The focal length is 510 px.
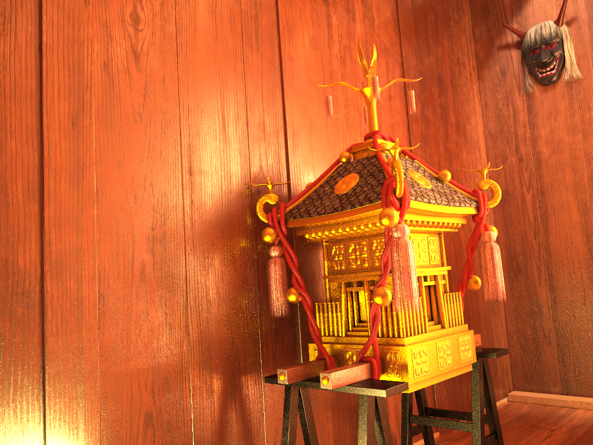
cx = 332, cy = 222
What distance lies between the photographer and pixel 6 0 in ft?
4.05

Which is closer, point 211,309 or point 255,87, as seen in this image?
point 211,309

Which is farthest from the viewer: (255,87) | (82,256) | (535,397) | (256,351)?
(535,397)

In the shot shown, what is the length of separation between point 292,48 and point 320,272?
846 mm

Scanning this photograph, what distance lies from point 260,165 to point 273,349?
2.03 ft

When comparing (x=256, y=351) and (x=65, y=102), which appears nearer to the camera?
(x=65, y=102)

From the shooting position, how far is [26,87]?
1.24 metres

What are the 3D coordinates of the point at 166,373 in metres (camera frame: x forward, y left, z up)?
(1.40, 0.45, -0.41)

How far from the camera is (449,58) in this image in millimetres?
2880

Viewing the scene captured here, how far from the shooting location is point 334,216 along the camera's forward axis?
1.51 meters

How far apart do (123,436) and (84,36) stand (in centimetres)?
104

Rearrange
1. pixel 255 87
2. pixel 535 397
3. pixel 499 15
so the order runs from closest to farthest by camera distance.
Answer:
pixel 255 87
pixel 535 397
pixel 499 15

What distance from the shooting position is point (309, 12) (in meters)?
2.05

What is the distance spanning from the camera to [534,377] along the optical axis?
2.83 metres

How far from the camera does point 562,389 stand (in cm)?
272

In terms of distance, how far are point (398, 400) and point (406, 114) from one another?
1.31 m

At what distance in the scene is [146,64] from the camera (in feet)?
4.88

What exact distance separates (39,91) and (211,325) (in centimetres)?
77

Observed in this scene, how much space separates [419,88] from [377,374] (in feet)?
5.35

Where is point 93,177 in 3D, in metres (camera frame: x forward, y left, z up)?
(1.32, 0.62, 0.12)

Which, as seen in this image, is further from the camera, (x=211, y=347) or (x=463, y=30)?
(x=463, y=30)

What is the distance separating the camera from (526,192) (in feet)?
9.50

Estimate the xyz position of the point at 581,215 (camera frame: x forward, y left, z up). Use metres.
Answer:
(2.69, -1.31, 0.03)
